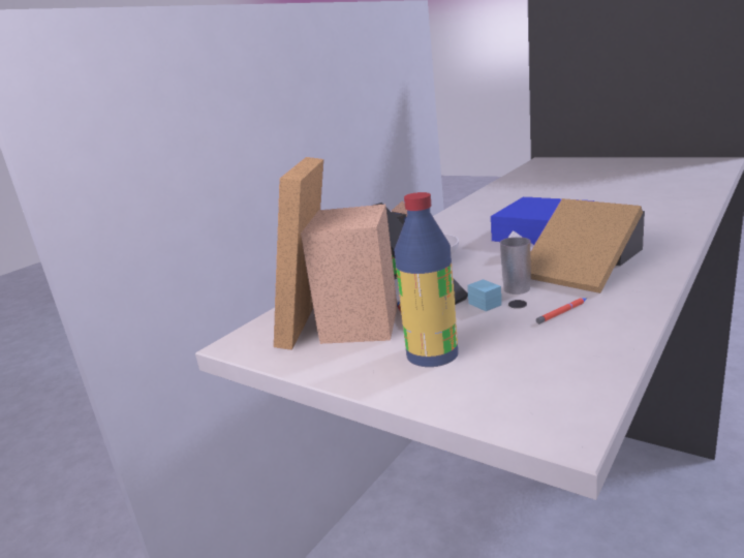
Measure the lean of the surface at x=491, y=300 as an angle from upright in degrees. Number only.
0
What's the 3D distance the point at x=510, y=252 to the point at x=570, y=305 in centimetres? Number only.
11.1
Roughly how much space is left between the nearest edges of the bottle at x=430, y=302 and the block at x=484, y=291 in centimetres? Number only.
10.1
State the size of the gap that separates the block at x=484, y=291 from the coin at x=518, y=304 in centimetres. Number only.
0.9
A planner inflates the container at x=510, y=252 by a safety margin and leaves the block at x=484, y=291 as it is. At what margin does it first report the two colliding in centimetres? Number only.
3.3
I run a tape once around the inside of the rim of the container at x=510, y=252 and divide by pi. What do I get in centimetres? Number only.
4.1
